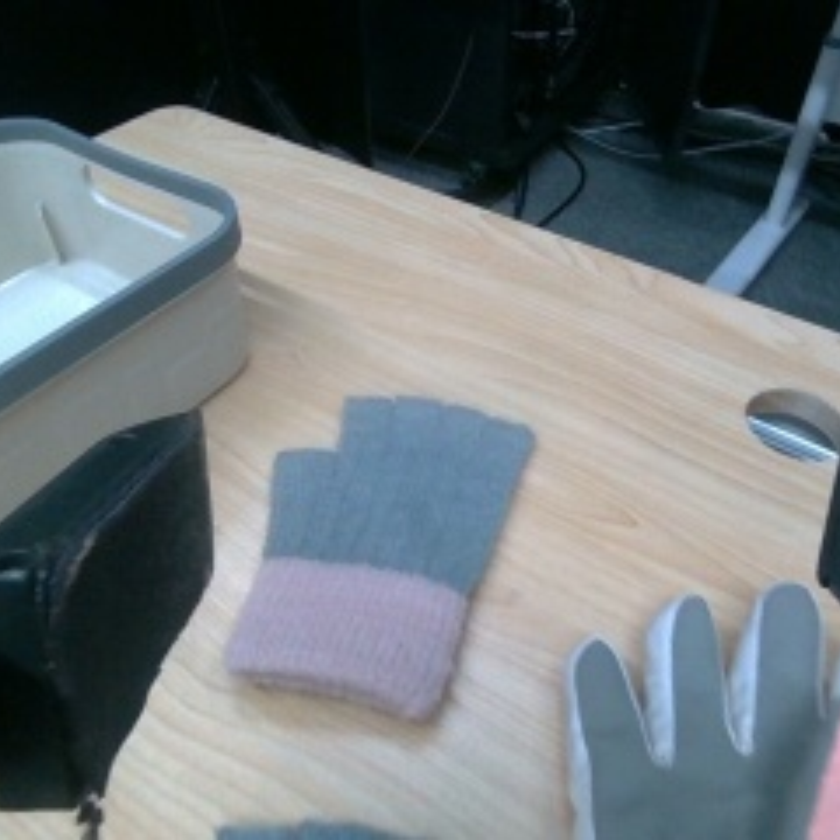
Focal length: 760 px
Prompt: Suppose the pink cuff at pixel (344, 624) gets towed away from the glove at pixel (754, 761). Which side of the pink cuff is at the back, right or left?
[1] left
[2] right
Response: 2

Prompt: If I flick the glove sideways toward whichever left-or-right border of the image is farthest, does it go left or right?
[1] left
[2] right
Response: 1

